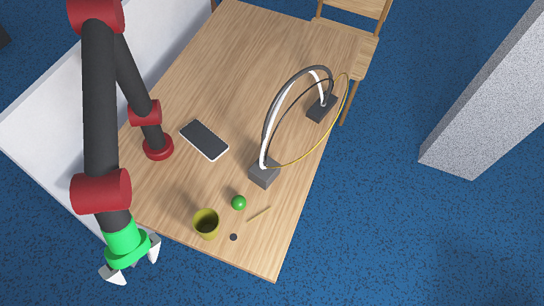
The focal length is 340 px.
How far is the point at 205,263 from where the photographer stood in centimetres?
178.2

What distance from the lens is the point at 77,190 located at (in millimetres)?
509

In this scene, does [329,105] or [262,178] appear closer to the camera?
[262,178]

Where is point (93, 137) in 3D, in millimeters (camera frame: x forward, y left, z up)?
(528, 277, 24)

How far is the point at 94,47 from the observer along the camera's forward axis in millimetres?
544

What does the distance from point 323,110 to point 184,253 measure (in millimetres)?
1140

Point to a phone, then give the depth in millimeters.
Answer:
(203,140), 1050 millimeters

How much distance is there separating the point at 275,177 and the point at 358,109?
156.3cm

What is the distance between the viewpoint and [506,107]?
1.639 m

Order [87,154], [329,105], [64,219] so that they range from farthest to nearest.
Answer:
1. [64,219]
2. [329,105]
3. [87,154]

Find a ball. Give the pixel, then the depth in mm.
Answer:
[238,202], 915 mm

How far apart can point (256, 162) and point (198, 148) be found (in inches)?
7.63

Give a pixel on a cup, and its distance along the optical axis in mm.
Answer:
(206, 223), 915 mm

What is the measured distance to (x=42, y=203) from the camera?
6.199ft

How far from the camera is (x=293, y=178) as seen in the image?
101.1cm

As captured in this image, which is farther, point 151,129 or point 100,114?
point 151,129

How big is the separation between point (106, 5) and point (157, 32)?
2.304 feet

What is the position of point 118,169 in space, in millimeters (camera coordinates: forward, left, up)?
(538, 243, -26)

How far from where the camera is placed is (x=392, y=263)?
1.850 meters

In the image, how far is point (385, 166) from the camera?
216.4cm
